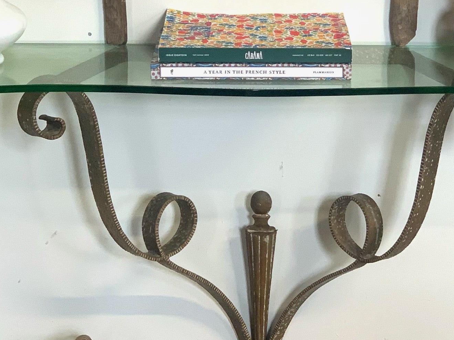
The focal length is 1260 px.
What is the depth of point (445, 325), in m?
2.285
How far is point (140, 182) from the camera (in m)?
2.219
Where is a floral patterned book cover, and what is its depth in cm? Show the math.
Position in the image: (254, 38)
Edge pixels: (161, 38), (350, 40)
Apparent span = √((350 - 161)² + (40 - 38)²) = 189 px
Physical span ≈ 29.4 cm
Depth = focal length · physical span / apparent span = 1260 · 29.4 / 189 = 196.0 cm
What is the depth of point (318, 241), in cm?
224.4
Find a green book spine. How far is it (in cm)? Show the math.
Position in the image: (254, 56)
Edge pixels: (159, 56), (350, 56)
Apparent span = 350 - 159 = 191 px
Physical span ≈ 28.8 cm
Depth = focal length · physical span / apparent span = 1260 · 28.8 / 191 = 190.0 cm
